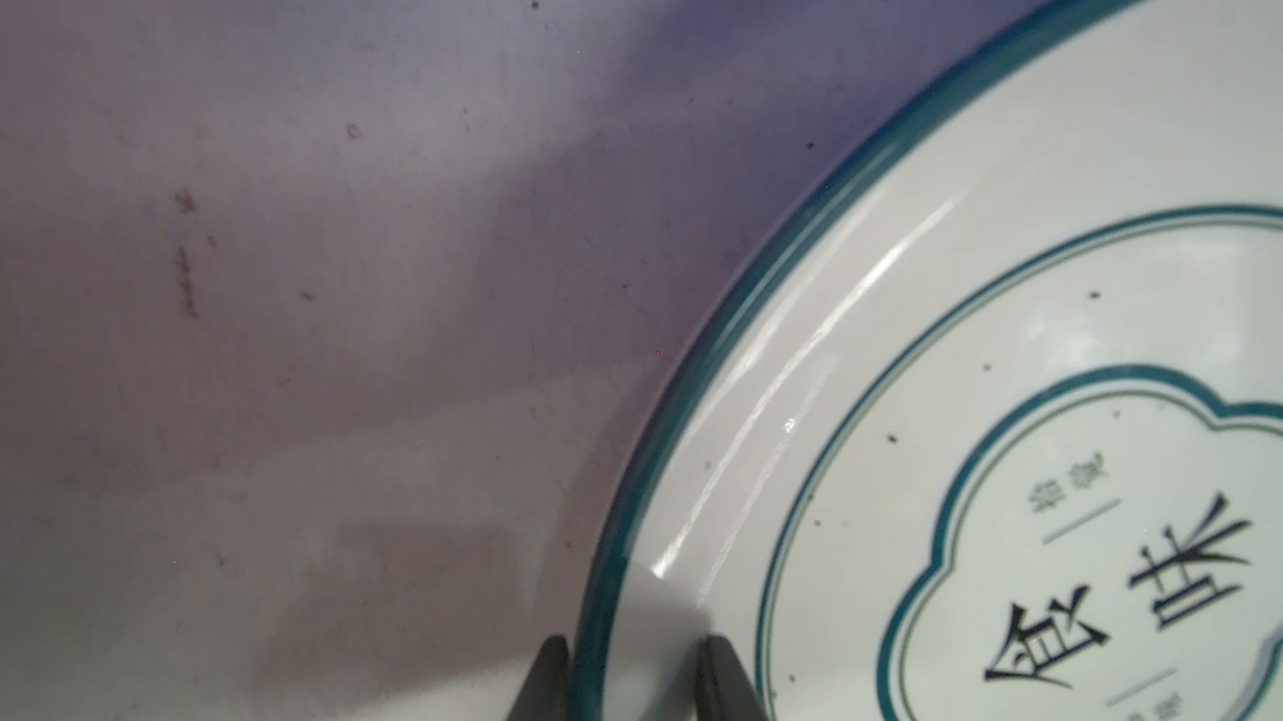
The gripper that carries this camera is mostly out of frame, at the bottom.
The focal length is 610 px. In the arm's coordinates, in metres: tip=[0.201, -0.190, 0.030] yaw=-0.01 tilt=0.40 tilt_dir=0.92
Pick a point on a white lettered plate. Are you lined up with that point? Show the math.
White lettered plate: pixel (1058, 484)
Going straight down, the gripper lands at: (629, 682)
Offset right in the image ≈ 0.075 m
Offset up in the image ≈ 0.024 m
Image right, in the arm's axes = (cos(yaw), sin(yaw)) = (cos(-0.01), sin(-0.01)) = (1.000, -0.010)
Image up, in the arm's axes = (-sin(yaw), cos(yaw)) = (0.010, 1.000)
Move = offset right * image right + offset up * image up = 0.075 * (1.000, -0.010) + 0.024 * (0.010, 1.000) = (0.075, 0.023) m
Goal = tip + move = (0.201, -0.190) + (0.075, 0.023) = (0.276, -0.167) m
Length of the move = sqrt(0.075^2 + 0.023^2) = 0.078 m
Lined up (within 0.02 m)? 0.078 >= 0.02, so no
